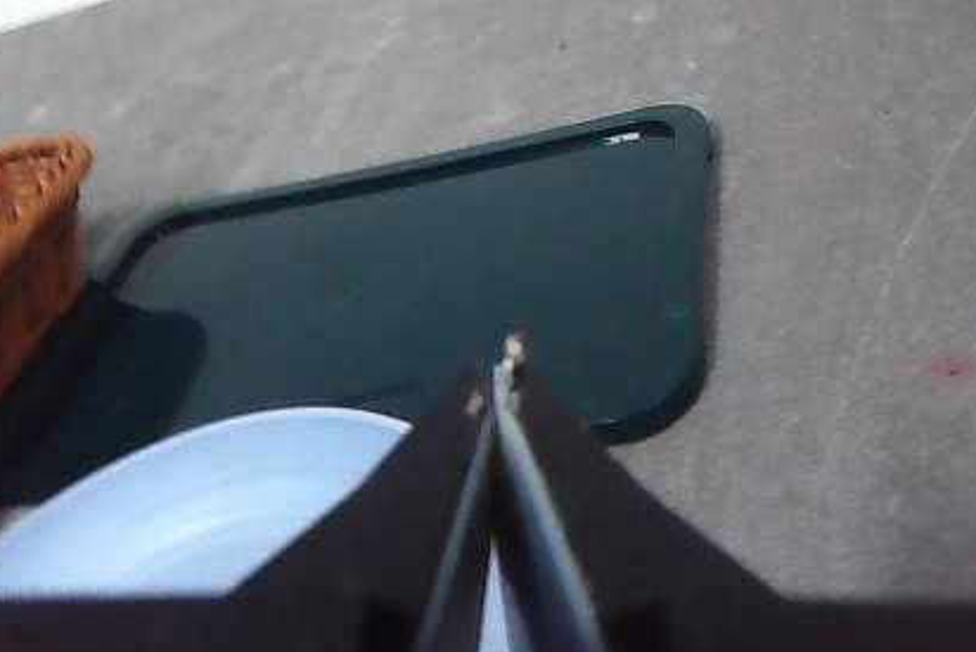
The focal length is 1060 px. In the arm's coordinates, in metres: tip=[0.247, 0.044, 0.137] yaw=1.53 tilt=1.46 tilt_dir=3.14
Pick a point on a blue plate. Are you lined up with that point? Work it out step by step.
Blue plate: at (193, 532)
Going straight down, the gripper lands: below the image
Offset right in the image ≈ -0.134 m
Offset up in the image ≈ 0.131 m
Image right, in the arm's axes = (cos(yaw), sin(yaw)) = (cos(1.53), sin(1.53)) = (0.041, 0.999)
Image up, in the arm's axes = (-sin(yaw), cos(yaw)) = (-0.999, 0.041)
Move = offset right × image right + offset up × image up = -0.134 × (0.041, 0.999) + 0.131 × (-0.999, 0.041) = (-0.136, -0.128) m
Target = tip + move = (0.247, 0.044) + (-0.136, -0.128) = (0.111, -0.084) m
Distance to move = √((-0.136)² + (-0.128)²) = 0.187 m
Lined up (within 0.02 m)? 0.187 ≥ 0.02, so no
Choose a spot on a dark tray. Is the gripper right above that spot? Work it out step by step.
Dark tray: at (427, 257)
Going straight down, the gripper lands: below the image
Offset right in the image ≈ -0.062 m
Offset up in the image ≈ 0.233 m
Image right, in the arm's axes = (cos(yaw), sin(yaw)) = (cos(1.53), sin(1.53)) = (0.041, 0.999)
Image up, in the arm's axes = (-sin(yaw), cos(yaw)) = (-0.999, 0.041)
Move = offset right × image right + offset up × image up = -0.062 × (0.041, 0.999) + 0.233 × (-0.999, 0.041) = (-0.235, -0.052) m
Target = tip + move = (0.247, 0.044) + (-0.235, -0.052) = (0.012, -0.008) m
Distance to move = √((-0.235)² + (-0.052)²) = 0.241 m
Lined up (within 0.02 m)? 0.241 ≥ 0.02, so no
